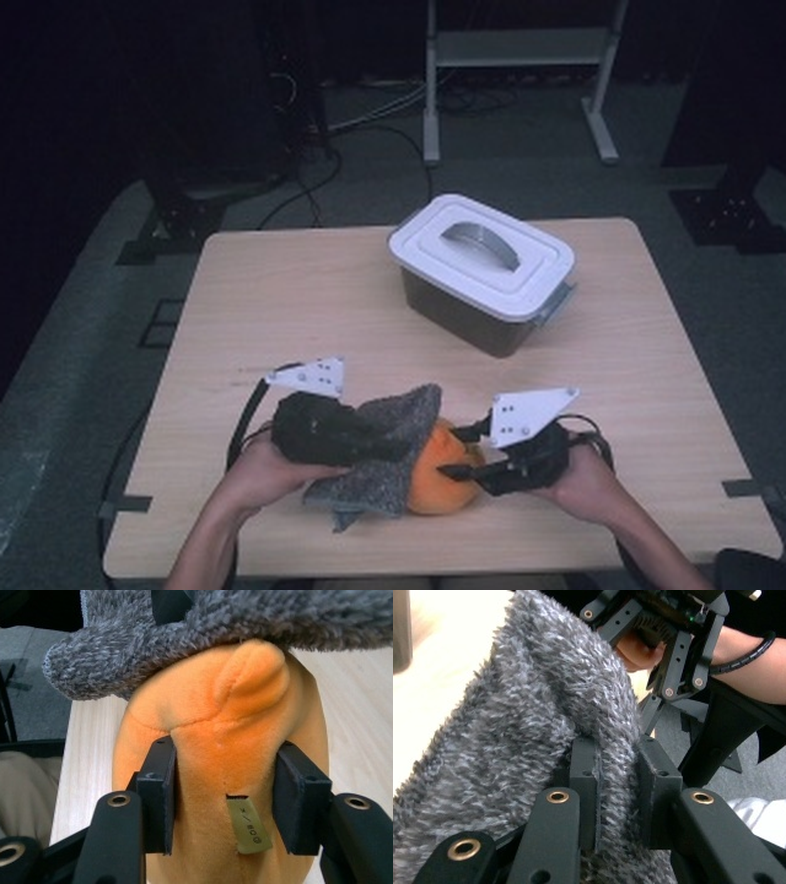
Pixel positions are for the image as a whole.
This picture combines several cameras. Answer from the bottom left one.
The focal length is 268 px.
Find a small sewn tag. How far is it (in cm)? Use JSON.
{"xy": [248, 827], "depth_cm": 8.1}
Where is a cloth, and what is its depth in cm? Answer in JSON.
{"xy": [255, 620], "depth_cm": 8.1}
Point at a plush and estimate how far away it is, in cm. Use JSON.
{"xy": [223, 713], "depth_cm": 7.5}
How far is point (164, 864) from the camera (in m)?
0.10
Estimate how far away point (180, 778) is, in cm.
8.3
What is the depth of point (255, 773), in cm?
8.1
